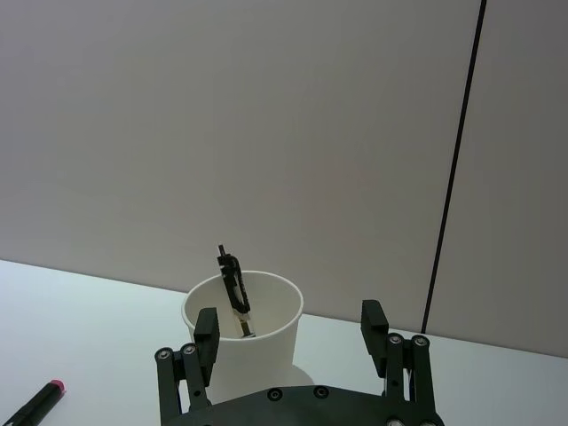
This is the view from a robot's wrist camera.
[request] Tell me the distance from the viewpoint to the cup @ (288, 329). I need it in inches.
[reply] 9.4 in
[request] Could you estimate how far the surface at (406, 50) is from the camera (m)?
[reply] 0.315 m
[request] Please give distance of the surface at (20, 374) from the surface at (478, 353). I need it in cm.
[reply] 46.9 cm
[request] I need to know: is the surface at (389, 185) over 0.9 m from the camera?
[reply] no
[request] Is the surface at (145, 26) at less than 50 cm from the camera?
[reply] yes
